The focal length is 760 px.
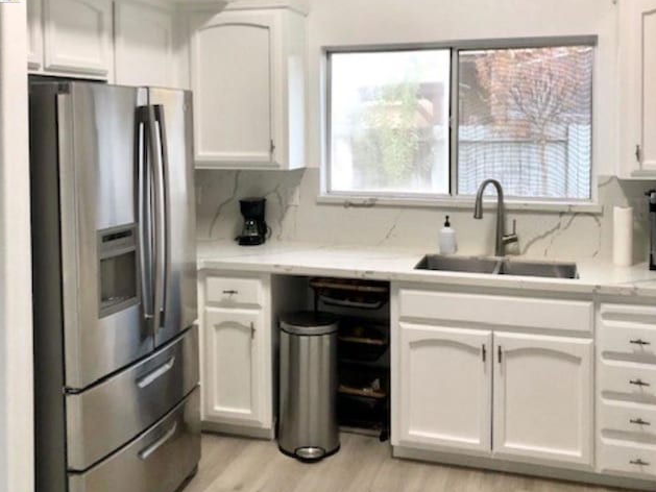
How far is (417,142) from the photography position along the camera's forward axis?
3941 mm

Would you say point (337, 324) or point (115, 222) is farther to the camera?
point (337, 324)

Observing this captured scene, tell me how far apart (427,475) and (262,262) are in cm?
120

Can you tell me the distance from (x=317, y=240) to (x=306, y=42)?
1041 millimetres

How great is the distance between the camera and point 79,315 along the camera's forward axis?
2394mm

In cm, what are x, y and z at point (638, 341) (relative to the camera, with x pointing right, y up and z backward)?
(122, -38, -299)

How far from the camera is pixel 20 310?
2229 millimetres

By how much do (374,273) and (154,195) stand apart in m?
1.06

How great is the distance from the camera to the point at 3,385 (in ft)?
7.26

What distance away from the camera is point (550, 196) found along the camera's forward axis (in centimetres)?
375

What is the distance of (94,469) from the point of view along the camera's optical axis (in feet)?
8.20

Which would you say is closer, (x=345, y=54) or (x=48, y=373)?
(x=48, y=373)

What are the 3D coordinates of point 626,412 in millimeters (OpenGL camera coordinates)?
(1194, -666, -3043)

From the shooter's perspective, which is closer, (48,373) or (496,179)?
(48,373)

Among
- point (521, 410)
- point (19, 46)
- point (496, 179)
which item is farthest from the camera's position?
point (496, 179)

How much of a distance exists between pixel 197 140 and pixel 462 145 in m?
1.35

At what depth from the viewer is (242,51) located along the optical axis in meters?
3.73

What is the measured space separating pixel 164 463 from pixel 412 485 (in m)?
1.05

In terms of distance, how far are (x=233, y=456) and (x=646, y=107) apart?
236cm

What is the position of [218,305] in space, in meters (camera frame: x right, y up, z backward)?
(-0.52, -0.28, -3.58)

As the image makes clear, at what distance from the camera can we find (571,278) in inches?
126

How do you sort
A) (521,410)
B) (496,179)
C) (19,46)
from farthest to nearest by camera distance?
(496,179) → (521,410) → (19,46)

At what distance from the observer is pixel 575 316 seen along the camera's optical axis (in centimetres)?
306
